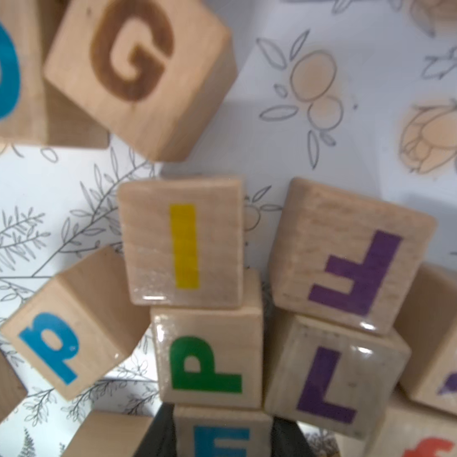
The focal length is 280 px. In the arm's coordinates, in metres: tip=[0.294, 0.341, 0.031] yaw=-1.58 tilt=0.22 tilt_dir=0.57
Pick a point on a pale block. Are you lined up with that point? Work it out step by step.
Pale block: pixel (180, 216)
Where the gripper would land: (220, 412)
Gap right in the picture ≈ -0.008 m
Gap up in the picture ≈ 0.064 m
Picture right, in the arm's axes = (cos(yaw), sin(yaw)) = (cos(-1.58), sin(-1.58)) = (-0.009, -1.000)
Picture up, in the arm's axes = (-sin(yaw), cos(yaw)) = (1.000, -0.009)
Move = gap right × picture right + gap up × picture up = -0.008 × (-0.009, -1.000) + 0.064 × (1.000, -0.009) = (0.064, 0.007) m
New position = tip + move = (0.294, 0.341) + (0.064, 0.007) = (0.358, 0.348) m
Distance to move = √(0.064² + 0.007²) = 0.064 m
Lined up (within 0.02 m)? 0.064 ≥ 0.02, so no
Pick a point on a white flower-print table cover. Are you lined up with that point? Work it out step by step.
White flower-print table cover: pixel (444, 107)
Where the gripper would land: (220, 412)
Gap right in the picture ≈ 0.061 m
Gap up in the picture ≈ 0.090 m
Picture right, in the arm's axes = (cos(yaw), sin(yaw)) = (cos(-1.58), sin(-1.58)) = (-0.009, -1.000)
Picture up, in the arm's axes = (-sin(yaw), cos(yaw)) = (1.000, -0.009)
Move = gap right × picture right + gap up × picture up = 0.061 × (-0.009, -1.000) + 0.090 × (1.000, -0.009) = (0.089, -0.062) m
New position = tip + move = (0.294, 0.341) + (0.089, -0.062) = (0.383, 0.279) m
Distance to move = √(0.089² + (-0.062)²) = 0.108 m
Lined up (within 0.02 m)? 0.108 ≥ 0.02, so no
